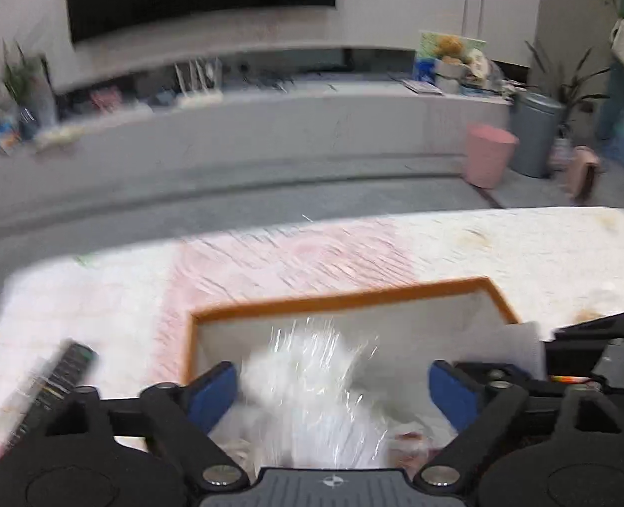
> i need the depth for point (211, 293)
38.2 cm.
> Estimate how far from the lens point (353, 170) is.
151.6 cm.
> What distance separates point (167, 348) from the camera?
32.3 cm.
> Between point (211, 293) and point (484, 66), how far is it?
181.3 cm.
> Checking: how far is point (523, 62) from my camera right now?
163.0 cm.
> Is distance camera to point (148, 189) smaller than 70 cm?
No.
